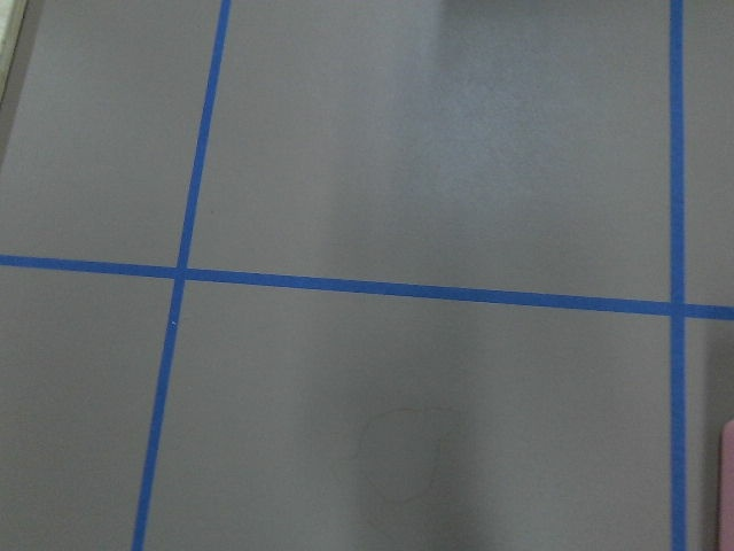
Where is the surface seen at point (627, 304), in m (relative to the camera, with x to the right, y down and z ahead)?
(0.195, 0.023, 0.399)

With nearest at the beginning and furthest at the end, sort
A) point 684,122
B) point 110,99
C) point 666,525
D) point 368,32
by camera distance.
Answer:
point 666,525 < point 684,122 < point 368,32 < point 110,99

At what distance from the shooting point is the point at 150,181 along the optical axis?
486mm

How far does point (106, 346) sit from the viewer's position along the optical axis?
1.524ft

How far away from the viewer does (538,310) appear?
0.409 m

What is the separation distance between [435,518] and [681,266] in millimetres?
263

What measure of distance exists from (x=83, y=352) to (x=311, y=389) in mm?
210

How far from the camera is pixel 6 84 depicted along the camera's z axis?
53.2 centimetres

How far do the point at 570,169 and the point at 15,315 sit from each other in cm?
50.4

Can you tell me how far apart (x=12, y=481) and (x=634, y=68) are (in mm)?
629

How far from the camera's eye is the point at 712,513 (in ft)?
1.195

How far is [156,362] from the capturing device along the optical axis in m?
0.454

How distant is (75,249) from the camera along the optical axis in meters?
0.487

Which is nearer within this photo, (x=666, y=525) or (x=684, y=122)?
(x=666, y=525)

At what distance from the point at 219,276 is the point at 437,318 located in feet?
0.624

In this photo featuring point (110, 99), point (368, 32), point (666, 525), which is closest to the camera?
point (666, 525)

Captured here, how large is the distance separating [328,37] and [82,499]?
454 mm

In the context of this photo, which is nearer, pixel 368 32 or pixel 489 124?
pixel 489 124

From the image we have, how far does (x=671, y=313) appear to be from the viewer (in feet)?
1.287

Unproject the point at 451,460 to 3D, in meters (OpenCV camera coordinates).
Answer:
(0.062, 0.141, 0.400)

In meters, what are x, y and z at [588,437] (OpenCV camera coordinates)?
(0.161, 0.120, 0.387)

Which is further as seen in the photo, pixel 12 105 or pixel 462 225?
pixel 12 105

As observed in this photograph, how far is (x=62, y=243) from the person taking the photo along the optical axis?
49.0cm
